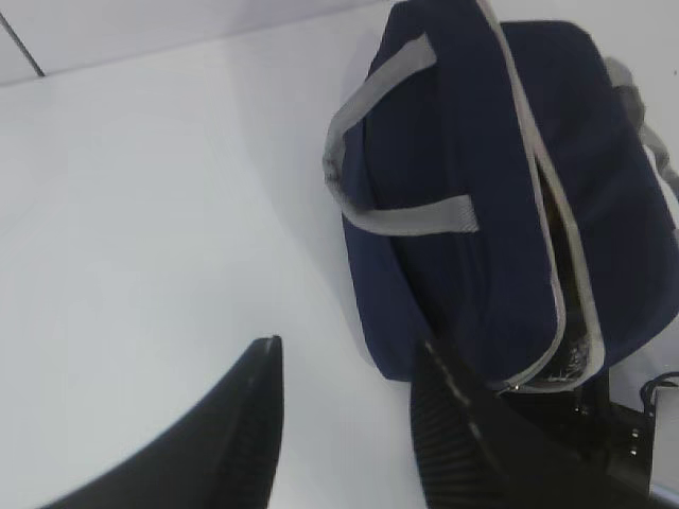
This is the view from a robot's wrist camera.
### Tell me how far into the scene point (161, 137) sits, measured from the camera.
479 mm

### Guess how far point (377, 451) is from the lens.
426 mm

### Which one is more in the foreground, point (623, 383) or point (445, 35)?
point (445, 35)

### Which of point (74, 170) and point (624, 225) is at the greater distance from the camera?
point (74, 170)

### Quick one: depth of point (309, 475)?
415 mm

